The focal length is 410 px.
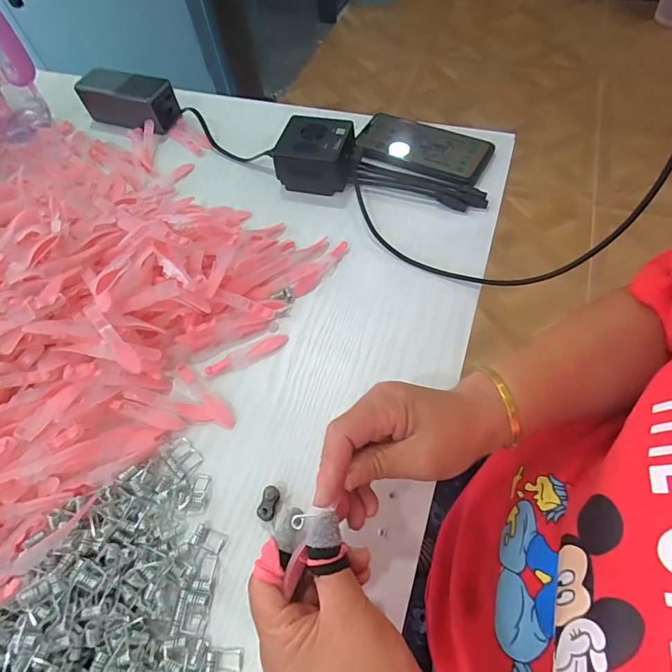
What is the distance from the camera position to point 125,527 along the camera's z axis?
29.9 cm

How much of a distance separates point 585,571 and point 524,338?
3.549 ft

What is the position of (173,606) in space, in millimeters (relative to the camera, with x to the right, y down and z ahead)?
(-111, 186, 285)

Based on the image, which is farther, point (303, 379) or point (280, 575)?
point (303, 379)

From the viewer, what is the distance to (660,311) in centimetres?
29.6

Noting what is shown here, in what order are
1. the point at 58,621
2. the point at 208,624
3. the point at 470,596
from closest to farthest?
the point at 58,621, the point at 208,624, the point at 470,596

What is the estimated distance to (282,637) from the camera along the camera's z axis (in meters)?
0.206

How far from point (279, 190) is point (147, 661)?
0.448m

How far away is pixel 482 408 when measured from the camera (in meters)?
0.260

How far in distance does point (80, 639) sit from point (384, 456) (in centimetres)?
21.6

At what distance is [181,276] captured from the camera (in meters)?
0.360

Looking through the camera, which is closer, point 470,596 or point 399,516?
point 399,516

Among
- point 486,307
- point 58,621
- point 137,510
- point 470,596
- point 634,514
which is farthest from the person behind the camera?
point 486,307

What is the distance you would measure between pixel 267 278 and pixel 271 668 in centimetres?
29.9

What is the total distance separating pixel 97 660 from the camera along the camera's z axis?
0.248 m

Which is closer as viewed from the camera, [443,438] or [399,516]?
[443,438]

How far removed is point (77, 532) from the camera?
0.284 m

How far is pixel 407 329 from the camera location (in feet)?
1.246

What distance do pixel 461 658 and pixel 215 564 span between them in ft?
0.671

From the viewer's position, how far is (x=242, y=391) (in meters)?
0.360

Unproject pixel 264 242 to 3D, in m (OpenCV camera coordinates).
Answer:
(-0.071, -0.094, 0.416)

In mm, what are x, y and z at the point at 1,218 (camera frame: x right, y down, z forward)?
(-355, -125, 441)

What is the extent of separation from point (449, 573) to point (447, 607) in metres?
0.026
